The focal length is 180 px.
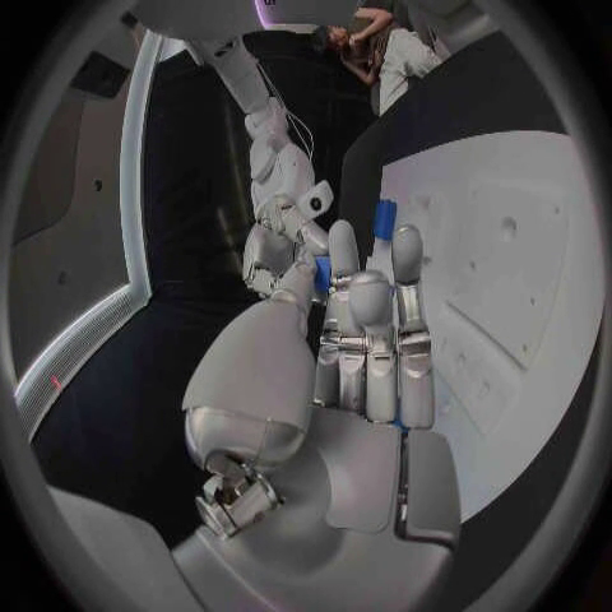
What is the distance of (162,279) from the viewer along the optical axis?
1191mm

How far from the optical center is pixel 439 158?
0.505 ft

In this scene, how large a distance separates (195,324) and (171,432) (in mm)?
705

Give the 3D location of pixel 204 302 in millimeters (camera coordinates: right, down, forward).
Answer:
(-879, -29, 1314)

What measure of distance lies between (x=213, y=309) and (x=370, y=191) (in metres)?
1.298

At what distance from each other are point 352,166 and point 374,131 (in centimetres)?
18.1

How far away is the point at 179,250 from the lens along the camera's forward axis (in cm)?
109.9

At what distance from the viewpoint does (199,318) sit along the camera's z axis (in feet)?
3.716

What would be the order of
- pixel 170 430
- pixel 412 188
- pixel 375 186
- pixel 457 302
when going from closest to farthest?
pixel 457 302 → pixel 412 188 → pixel 375 186 → pixel 170 430

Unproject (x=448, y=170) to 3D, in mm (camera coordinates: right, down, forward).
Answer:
(169, -133, 143)

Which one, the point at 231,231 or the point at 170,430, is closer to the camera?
the point at 170,430

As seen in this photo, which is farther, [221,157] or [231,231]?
[231,231]

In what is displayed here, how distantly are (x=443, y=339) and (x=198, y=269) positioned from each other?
1497 millimetres

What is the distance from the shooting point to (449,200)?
0.491ft

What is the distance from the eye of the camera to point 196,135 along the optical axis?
686 millimetres

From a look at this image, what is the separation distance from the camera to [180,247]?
109.2 centimetres

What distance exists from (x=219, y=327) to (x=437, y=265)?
1206mm

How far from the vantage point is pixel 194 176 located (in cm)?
81.8

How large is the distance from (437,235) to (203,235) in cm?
133.1

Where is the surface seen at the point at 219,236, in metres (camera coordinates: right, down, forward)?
(-0.628, -0.402, 1.100)

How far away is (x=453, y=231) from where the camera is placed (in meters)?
0.150

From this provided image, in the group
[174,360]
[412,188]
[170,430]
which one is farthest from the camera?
[174,360]
